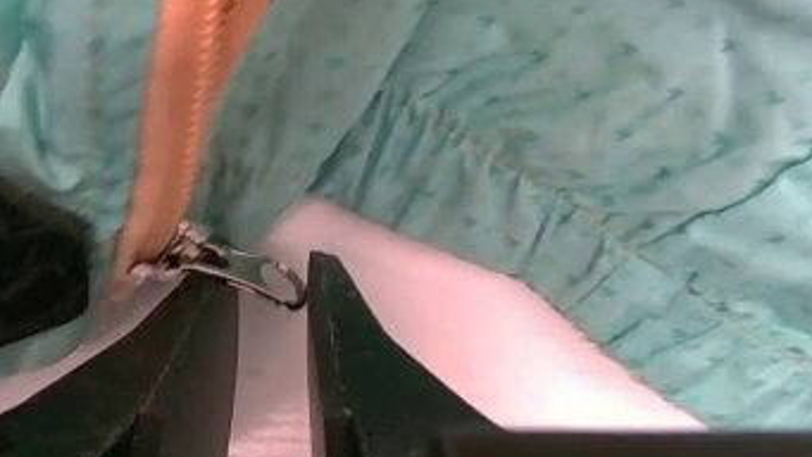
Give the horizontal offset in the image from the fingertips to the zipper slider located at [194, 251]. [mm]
left 10 millimeters
